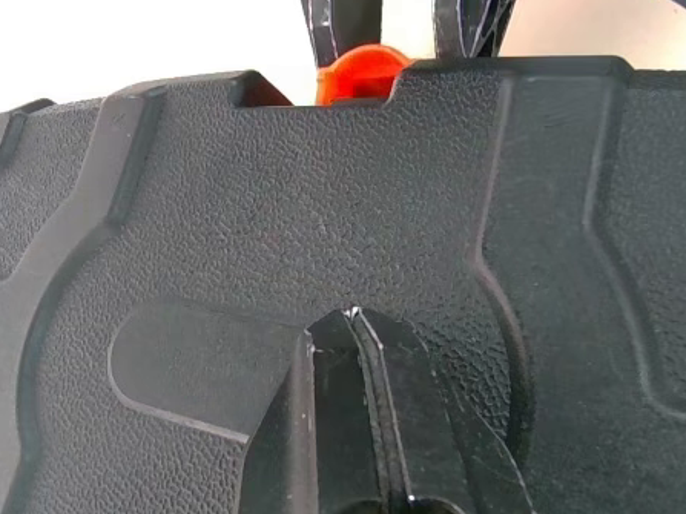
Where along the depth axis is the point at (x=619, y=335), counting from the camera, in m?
Approx. 0.096 m.
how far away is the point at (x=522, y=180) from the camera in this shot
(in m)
Approx. 0.111 m.
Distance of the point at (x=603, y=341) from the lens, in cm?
Approx. 9.6 cm.
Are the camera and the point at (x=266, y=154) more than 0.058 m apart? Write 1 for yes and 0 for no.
1
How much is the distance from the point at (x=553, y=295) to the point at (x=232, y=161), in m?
Approx. 0.074 m.
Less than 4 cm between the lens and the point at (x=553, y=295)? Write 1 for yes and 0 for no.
0
